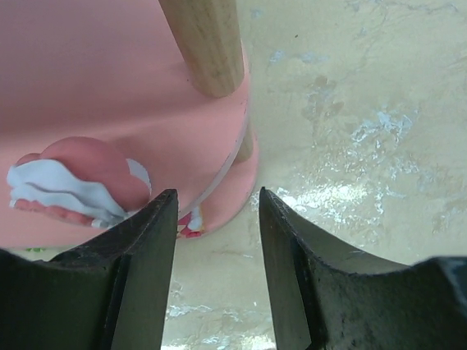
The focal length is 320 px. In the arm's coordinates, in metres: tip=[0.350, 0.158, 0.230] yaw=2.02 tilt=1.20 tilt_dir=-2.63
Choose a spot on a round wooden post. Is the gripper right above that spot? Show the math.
Round wooden post: at (198, 22)
Where the gripper would land: (251, 235)
Error right in the picture: about 0.002 m
Error up in the picture: about 0.055 m
Picture right, in the arm's axes = (cos(yaw), sin(yaw)) = (cos(2.02), sin(2.02)) = (-0.434, 0.901)
Picture up, in the arm's axes = (-sin(yaw), cos(yaw)) = (-0.901, -0.434)
Move = error right * picture right + error up * picture up = 0.002 * (-0.434, 0.901) + 0.055 * (-0.901, -0.434) = (-0.050, -0.022) m
New position = tip + move = (0.350, 0.158) + (-0.050, -0.022) = (0.300, 0.136) m
Distance to move = sqrt((-0.050)^2 + (-0.022)^2) = 0.055 m
Lined up (within 0.02 m)? 0.055 >= 0.02, so no
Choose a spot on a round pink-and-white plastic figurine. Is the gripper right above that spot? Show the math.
Round pink-and-white plastic figurine: at (83, 178)
Where the gripper would land: (251, 235)
Error right in the picture: about -0.043 m
Error up in the picture: about 0.000 m
Picture right, in the arm's axes = (cos(yaw), sin(yaw)) = (cos(2.02), sin(2.02)) = (-0.434, 0.901)
Picture up, in the arm's axes = (-sin(yaw), cos(yaw)) = (-0.901, -0.434)
Move = error right * picture right + error up * picture up = -0.043 * (-0.434, 0.901) + 0.000 * (-0.901, -0.434) = (0.019, -0.039) m
New position = tip + move = (0.350, 0.158) + (0.019, -0.039) = (0.369, 0.119) m
Distance to move = sqrt(0.019^2 + (-0.039)^2) = 0.043 m
Lined up (within 0.02 m)? 0.043 >= 0.02, so no
